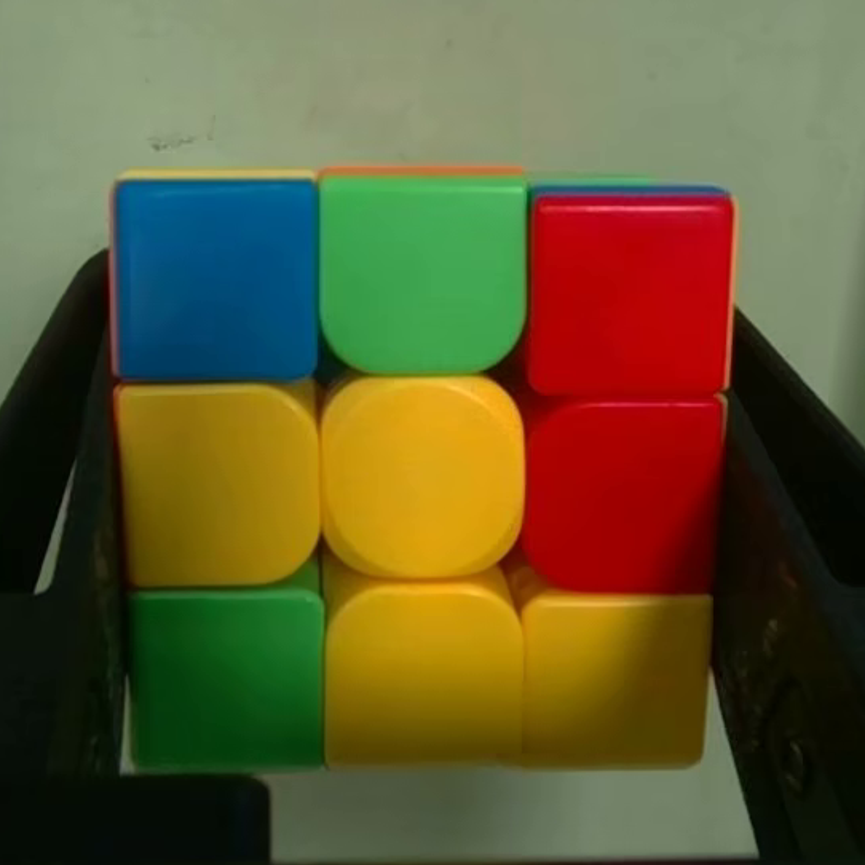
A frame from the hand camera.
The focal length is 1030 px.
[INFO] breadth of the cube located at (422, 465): 2.0 centimeters.
